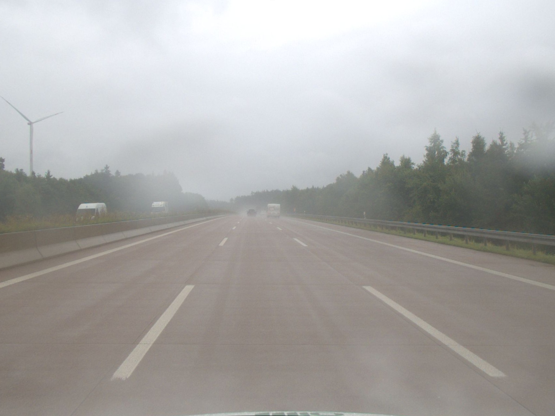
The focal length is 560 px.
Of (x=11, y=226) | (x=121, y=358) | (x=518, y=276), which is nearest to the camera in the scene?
(x=121, y=358)

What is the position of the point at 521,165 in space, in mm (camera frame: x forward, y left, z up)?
(57582, -24953, 4102)

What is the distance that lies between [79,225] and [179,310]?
13.3 meters

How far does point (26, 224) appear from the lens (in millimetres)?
15930

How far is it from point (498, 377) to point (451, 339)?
4.56 ft

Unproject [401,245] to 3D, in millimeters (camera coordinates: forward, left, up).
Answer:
(23726, -5241, -1518)

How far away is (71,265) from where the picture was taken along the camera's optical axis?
14742 millimetres

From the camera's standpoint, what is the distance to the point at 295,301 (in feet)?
30.5

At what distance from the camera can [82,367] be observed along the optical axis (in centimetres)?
545

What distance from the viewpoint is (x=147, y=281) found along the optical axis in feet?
37.5

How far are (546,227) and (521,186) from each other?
35.5 feet

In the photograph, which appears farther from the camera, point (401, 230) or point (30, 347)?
point (401, 230)

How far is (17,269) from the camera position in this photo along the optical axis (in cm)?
1354

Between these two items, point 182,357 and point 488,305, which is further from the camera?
point 488,305

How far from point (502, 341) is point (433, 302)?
279 cm

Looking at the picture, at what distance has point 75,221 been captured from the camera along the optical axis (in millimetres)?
21390

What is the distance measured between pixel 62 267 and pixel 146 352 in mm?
9305

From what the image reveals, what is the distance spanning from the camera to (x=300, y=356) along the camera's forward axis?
19.4ft

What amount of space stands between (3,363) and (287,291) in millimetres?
5597

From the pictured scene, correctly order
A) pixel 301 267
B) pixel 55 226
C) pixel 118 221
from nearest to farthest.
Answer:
1. pixel 301 267
2. pixel 55 226
3. pixel 118 221

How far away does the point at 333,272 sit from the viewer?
13.6 metres

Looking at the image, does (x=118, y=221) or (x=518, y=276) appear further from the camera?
(x=118, y=221)

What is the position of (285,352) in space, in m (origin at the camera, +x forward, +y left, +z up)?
(6.01, -0.08, -1.48)
